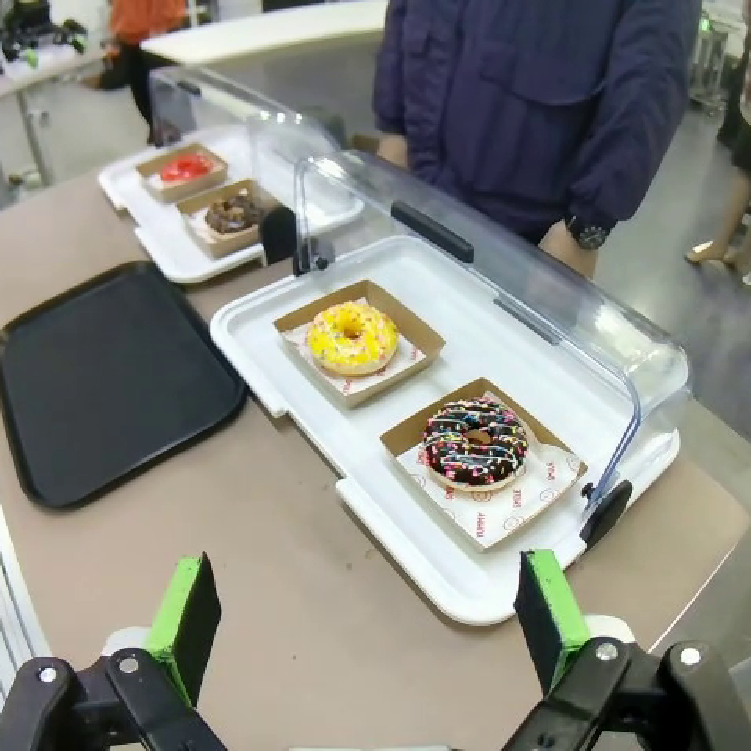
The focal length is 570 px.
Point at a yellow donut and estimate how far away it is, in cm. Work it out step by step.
Location: (351, 337)
Opposite edges: (309, 338), (396, 338)
Size in the image = 396 - 309 = 87 px
Actual size ≈ 9.1 cm
Depth = focal length × actual size / size in the image = 570 × 9.1 / 87 = 59.6 cm
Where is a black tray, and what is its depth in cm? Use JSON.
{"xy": [111, 374], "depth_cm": 58.4}
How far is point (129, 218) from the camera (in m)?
0.81
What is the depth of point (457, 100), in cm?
74.9
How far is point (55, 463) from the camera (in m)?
0.50
